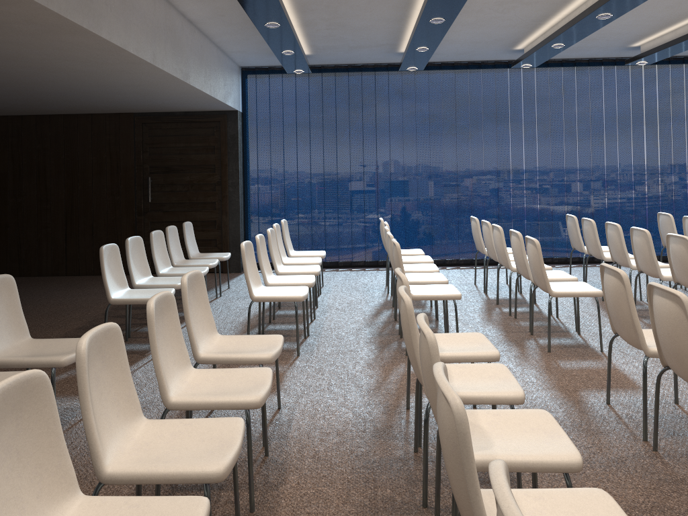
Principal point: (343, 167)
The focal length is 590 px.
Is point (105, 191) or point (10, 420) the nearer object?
point (10, 420)

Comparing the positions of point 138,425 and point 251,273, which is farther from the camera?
point 251,273

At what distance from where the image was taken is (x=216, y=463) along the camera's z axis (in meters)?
2.01

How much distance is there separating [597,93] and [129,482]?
28.5 ft

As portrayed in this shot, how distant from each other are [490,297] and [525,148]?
3.04m

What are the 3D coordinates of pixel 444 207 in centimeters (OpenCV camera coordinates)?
(155, 63, 908)

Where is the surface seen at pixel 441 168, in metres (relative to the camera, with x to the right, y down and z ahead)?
(1.50, 0.02, 9.08)

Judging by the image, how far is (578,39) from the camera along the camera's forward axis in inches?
261

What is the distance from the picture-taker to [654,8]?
627 cm

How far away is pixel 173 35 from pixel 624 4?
4225 mm

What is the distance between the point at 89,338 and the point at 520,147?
25.9 feet

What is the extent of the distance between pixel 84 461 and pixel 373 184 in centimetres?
644

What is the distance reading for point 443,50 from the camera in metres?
8.17

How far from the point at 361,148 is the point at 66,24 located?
5713 mm

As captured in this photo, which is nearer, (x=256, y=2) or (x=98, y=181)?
(x=256, y=2)

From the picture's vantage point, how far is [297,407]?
369 cm

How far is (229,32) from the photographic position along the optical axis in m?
6.94

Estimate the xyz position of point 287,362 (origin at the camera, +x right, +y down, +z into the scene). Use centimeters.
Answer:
(-44, 152, 458)

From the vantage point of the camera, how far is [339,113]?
29.8 feet

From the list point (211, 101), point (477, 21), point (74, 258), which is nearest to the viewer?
point (477, 21)

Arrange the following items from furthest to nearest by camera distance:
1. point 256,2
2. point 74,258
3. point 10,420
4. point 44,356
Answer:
point 74,258
point 256,2
point 44,356
point 10,420

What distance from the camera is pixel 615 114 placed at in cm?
904

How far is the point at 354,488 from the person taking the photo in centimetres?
273
